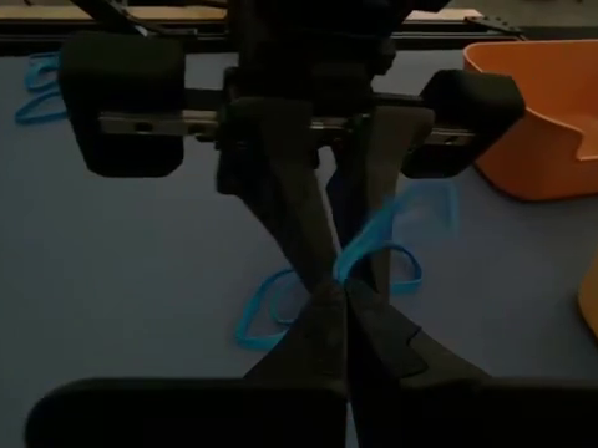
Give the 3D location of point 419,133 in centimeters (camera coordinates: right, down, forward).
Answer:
(4.9, -3.7, 16.5)

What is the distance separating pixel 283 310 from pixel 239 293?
3.0 centimetres

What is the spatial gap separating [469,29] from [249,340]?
0.569 m

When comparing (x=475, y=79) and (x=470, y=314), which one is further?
(x=470, y=314)

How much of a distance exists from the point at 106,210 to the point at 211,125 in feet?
0.588

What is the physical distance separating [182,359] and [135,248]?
9.2cm

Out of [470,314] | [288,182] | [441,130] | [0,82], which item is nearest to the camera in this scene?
[288,182]

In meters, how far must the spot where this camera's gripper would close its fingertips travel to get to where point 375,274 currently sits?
0.035

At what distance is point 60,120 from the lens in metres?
0.379

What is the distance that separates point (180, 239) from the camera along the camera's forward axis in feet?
0.917

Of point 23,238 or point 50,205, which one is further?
point 50,205

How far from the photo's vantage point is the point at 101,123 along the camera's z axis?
0.147m

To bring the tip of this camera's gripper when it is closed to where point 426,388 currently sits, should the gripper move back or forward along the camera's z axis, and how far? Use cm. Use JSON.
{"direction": "back", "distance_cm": 5.8}

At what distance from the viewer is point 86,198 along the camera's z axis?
12.00 inches

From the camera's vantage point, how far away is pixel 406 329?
0.242 ft

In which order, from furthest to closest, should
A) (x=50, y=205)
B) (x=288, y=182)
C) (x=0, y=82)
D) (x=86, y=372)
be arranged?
(x=0, y=82), (x=50, y=205), (x=86, y=372), (x=288, y=182)

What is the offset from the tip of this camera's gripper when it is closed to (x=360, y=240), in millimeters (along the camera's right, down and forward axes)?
(9, -13, 30)

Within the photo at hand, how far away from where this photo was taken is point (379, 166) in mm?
154

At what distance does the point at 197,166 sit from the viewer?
0.339m

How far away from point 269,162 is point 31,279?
0.646 feet

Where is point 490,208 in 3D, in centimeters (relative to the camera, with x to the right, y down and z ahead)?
(15.2, -1.2, 31.9)

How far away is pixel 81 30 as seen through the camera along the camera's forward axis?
1.708 feet

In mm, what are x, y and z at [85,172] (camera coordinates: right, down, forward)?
(-172, -42, 326)

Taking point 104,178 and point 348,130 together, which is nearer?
point 348,130

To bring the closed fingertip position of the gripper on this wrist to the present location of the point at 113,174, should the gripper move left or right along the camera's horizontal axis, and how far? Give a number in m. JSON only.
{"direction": "left", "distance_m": 0.090}

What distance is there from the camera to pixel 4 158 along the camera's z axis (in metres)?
0.334

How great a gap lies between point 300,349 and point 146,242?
0.769 feet
